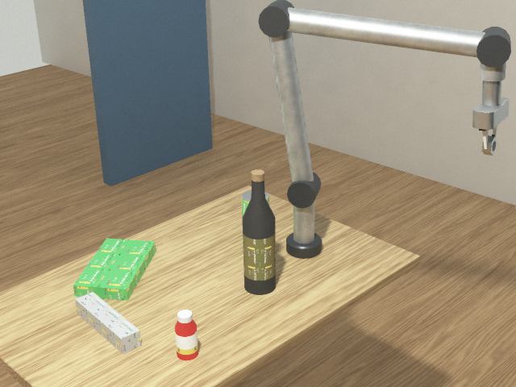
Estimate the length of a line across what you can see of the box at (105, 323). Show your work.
Actual size: about 5.9 cm
Opposite edges: (98, 332), (116, 312)
Size in the image = sqrt((116 - 98)^2 + (332 - 312)^2) = 27 px
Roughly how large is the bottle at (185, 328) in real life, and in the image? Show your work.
Actual size: about 10.8 cm
Opposite edges: (184, 309), (187, 359)
Size in the image = sqrt((187 - 184)^2 + (359 - 309)^2) = 50 px
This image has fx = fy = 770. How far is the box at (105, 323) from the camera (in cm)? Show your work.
Distance = focal length * actual size / size in the image = 770 * 5.9 / 27 = 168.3 cm
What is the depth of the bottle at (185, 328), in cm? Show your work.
Distance = focal length * actual size / size in the image = 770 * 10.8 / 50 = 166.3 cm
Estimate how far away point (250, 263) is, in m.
1.793
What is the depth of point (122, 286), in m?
1.808
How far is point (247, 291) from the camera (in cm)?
183.4
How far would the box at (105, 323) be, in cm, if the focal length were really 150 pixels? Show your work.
Distance = focal length * actual size / size in the image = 150 * 5.9 / 27 = 32.8 cm
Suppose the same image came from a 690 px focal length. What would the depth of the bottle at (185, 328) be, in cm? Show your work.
Distance = focal length * actual size / size in the image = 690 * 10.8 / 50 = 149.0 cm
